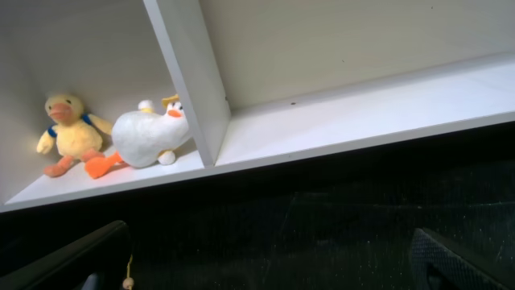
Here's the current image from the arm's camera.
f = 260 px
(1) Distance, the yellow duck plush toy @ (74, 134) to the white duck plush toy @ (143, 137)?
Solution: 171mm
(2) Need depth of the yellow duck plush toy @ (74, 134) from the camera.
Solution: 419mm
